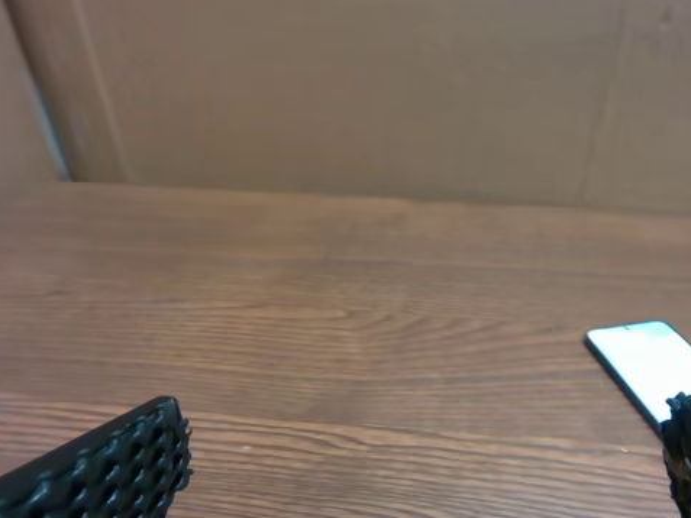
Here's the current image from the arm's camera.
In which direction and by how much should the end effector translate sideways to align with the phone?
Right 17.6 cm
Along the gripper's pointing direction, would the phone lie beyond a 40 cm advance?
No
